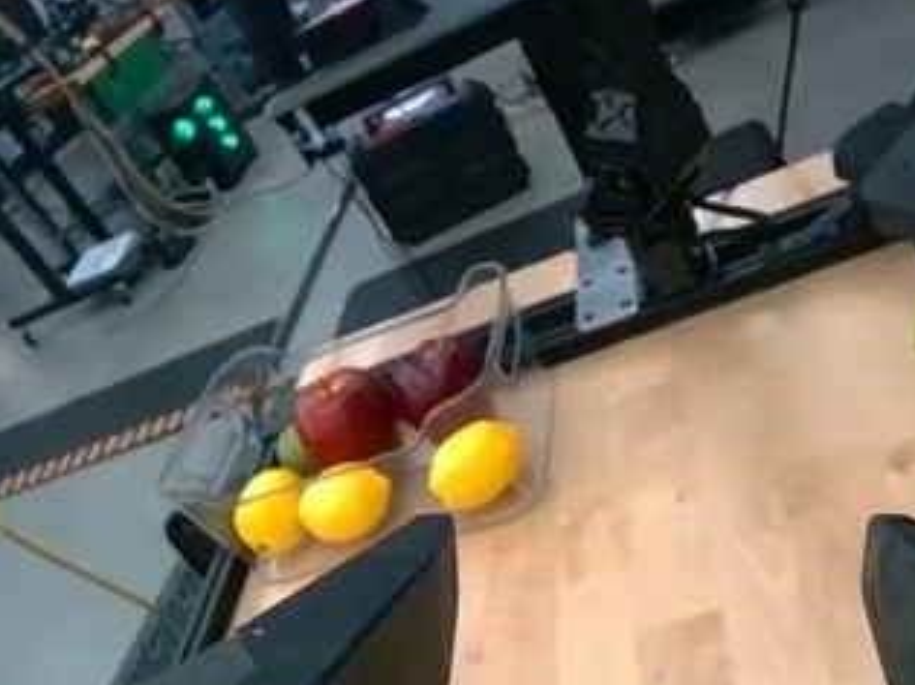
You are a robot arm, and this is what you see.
From where the picture was taken, the red apple near (341, 402) is about 67cm away.
The width across the red apple near (341, 402) works out to 7cm.
